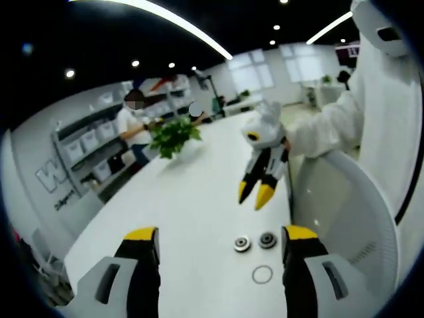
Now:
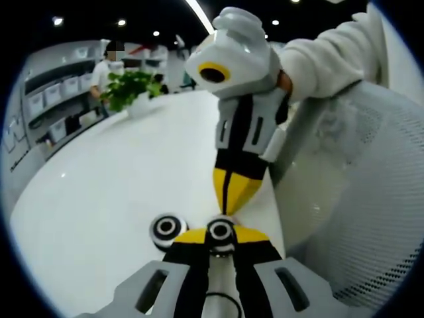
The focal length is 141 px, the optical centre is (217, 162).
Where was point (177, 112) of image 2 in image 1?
[221, 155]
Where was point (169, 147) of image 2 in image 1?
[227, 194]
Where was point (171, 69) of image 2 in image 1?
[196, 96]
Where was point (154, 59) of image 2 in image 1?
[177, 89]
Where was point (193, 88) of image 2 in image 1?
[223, 115]
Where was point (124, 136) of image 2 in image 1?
[185, 183]
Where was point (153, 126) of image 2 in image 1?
[206, 172]
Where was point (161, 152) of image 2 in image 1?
[223, 198]
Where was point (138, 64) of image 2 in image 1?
[164, 98]
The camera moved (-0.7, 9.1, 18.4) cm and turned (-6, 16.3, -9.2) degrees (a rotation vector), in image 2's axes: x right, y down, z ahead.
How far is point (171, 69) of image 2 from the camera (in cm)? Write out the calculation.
Match in image 1: (196, 96)
Lens distortion: too large to triangulate
Depth ≈ 409.3 cm
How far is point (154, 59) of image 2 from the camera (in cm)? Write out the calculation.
Match in image 1: (177, 89)
Lens distortion: too large to triangulate
Depth ≈ 276.7 cm
